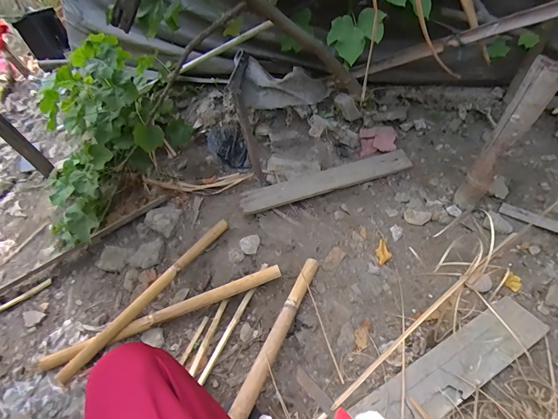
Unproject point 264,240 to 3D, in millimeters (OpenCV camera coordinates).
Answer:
(-45, 97, 1013)

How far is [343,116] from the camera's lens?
48.37 inches

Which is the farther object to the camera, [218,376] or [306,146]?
[306,146]

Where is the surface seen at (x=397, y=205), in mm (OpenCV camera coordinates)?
(375, -11, 1022)

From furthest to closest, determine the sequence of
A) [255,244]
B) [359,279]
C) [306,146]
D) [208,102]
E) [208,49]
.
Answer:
[208,102], [306,146], [208,49], [255,244], [359,279]

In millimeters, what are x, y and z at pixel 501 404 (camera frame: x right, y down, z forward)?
(457, 399, 665)

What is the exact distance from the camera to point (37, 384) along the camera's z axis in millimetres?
844

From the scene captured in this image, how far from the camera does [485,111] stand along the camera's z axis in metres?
1.118

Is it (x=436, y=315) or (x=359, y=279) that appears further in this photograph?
(x=359, y=279)

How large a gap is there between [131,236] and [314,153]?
72.3 cm

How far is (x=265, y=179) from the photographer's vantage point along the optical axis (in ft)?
3.796

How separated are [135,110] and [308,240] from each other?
0.724 metres

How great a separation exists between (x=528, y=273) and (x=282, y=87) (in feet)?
3.273

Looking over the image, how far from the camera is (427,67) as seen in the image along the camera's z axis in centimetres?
114.2

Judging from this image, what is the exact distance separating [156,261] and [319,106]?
818mm

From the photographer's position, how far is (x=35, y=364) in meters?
0.893

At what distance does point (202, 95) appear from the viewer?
1.442 m

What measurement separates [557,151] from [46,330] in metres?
1.698

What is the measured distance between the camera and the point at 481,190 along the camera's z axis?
3.008ft

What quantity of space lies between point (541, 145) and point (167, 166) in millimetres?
1324

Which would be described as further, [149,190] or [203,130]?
[203,130]

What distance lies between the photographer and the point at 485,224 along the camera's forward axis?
3.153 ft

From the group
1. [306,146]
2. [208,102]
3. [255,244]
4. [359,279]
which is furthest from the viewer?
[208,102]
